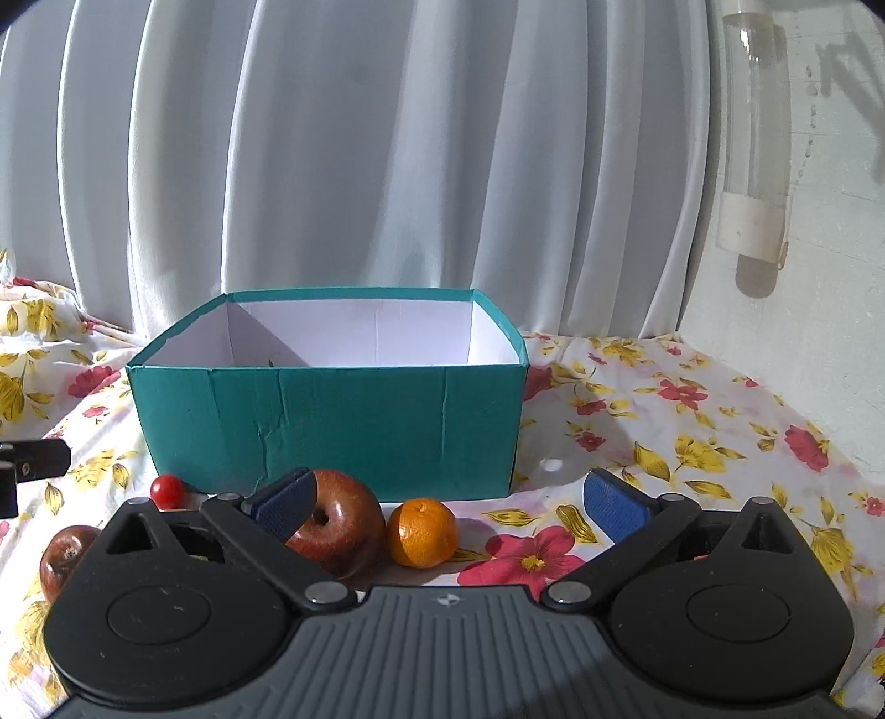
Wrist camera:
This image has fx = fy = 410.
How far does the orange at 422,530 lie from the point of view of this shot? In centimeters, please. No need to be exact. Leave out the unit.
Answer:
23
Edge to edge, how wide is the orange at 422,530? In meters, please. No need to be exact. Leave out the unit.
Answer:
0.04
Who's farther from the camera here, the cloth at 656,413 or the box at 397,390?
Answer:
cloth
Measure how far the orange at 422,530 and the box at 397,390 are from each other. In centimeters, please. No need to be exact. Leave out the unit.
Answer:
9
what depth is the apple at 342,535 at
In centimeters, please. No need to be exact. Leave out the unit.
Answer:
21
